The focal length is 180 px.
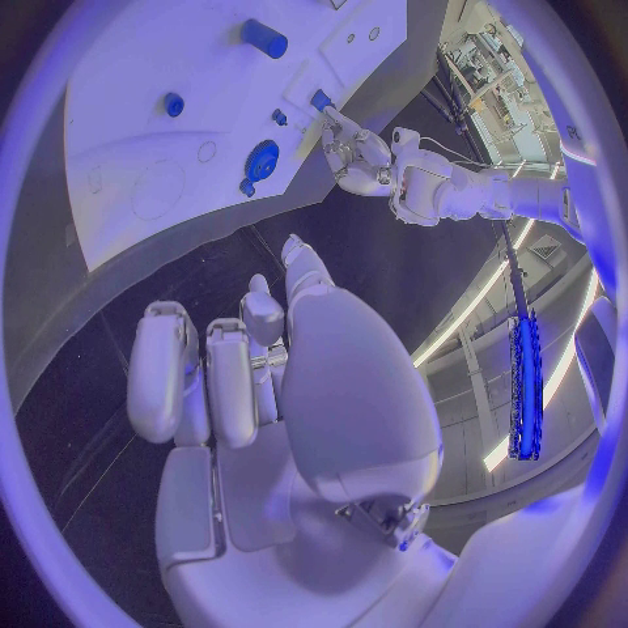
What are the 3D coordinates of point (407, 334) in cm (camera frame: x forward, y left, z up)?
(114.0, -70.4, -11.6)

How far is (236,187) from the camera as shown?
24.6cm

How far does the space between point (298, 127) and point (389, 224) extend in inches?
34.93

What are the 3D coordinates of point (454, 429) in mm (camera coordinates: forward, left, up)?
(1951, -2263, -1440)

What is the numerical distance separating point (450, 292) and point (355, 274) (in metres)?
0.731

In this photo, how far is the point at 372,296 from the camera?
1091 millimetres

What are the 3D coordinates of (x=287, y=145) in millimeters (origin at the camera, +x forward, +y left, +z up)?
(257, 38, 237)

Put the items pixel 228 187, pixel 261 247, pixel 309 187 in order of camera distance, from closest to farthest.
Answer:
pixel 228 187
pixel 309 187
pixel 261 247

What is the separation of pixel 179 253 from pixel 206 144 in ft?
0.539

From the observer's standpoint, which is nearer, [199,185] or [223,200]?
[199,185]

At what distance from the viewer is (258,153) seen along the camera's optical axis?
20.9cm

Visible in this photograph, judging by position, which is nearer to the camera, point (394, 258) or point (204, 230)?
point (204, 230)

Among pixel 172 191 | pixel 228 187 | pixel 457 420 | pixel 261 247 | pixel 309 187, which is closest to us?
pixel 172 191

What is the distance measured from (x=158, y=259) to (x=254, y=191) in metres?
0.177

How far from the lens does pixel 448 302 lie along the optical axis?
1.041m

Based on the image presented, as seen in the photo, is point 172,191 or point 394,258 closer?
point 172,191

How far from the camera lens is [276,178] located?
328mm

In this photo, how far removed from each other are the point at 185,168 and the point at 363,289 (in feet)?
3.482

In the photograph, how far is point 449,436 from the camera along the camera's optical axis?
1.965 m

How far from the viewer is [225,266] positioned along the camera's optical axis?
858 millimetres

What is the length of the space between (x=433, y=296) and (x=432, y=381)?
7.318 ft

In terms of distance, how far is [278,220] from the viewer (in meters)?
1.011

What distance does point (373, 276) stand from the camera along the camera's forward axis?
1.056 metres
